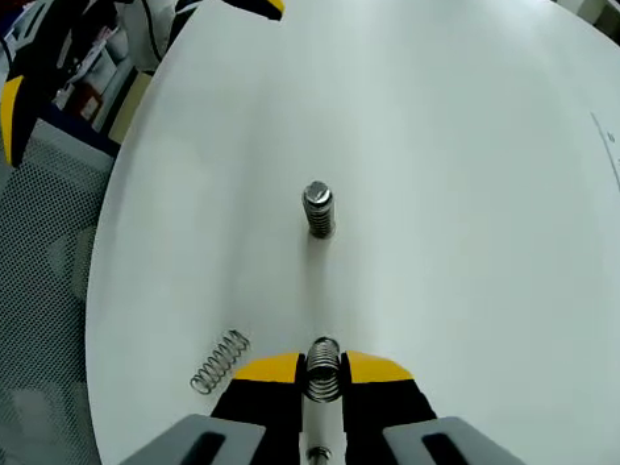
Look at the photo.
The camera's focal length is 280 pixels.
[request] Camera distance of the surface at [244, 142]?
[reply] 20.9 cm
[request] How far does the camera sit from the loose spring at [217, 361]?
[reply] 16.5 cm
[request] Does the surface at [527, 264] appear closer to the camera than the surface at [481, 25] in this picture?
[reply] yes
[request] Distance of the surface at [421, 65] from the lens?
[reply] 22.0 cm
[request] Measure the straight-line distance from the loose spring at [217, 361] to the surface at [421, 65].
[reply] 30.8 cm
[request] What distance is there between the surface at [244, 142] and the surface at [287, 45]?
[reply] 12.9 cm
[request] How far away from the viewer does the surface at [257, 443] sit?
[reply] 4.9 cm
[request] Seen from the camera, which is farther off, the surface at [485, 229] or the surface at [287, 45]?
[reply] the surface at [287, 45]
